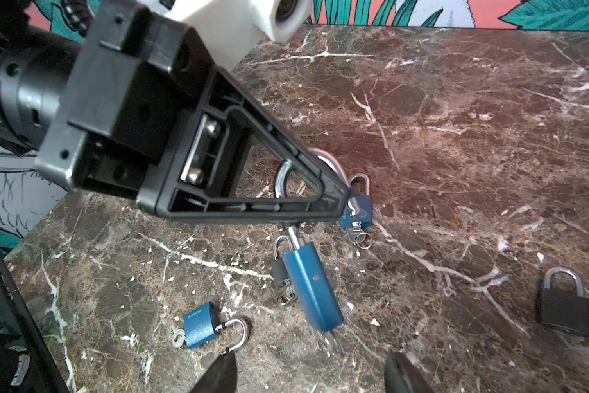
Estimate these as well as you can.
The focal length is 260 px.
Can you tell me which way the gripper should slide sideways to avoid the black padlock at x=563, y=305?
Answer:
left
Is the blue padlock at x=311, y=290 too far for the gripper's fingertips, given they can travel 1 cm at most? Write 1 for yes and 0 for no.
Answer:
1
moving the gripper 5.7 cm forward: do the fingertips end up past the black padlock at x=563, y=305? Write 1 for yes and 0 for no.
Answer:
0
